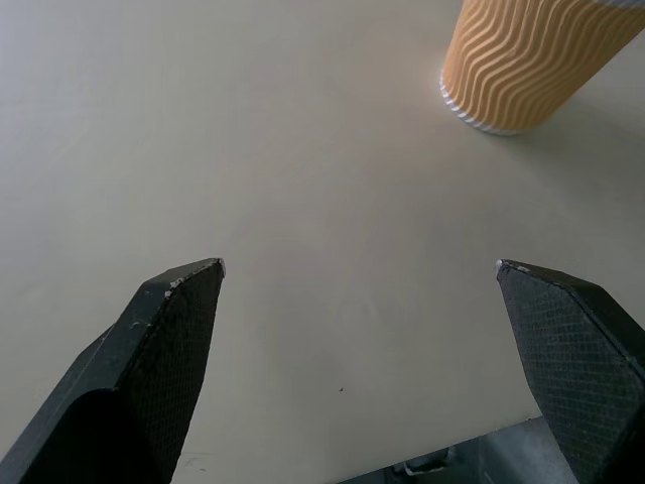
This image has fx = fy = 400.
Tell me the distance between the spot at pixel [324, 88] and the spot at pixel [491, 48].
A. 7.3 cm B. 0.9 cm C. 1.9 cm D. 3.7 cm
A. 7.3 cm
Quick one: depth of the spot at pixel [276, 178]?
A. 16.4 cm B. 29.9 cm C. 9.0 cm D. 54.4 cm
A. 16.4 cm
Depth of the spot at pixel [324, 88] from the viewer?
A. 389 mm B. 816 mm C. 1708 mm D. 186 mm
D. 186 mm
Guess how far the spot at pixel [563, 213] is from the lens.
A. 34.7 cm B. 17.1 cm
B. 17.1 cm
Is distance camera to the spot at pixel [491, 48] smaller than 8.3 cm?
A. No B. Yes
A. No
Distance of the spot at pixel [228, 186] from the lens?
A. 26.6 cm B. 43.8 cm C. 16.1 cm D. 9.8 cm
C. 16.1 cm
